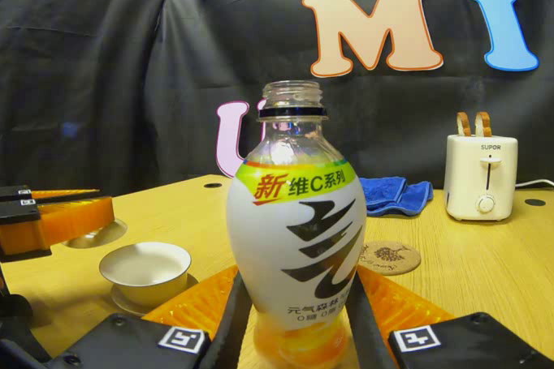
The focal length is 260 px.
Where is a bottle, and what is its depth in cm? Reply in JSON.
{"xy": [296, 203], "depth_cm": 8.7}
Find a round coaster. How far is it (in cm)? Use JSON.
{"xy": [390, 258], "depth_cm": 30.1}
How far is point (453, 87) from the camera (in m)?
0.624
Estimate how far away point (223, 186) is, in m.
0.771
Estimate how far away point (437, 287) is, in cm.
22.5
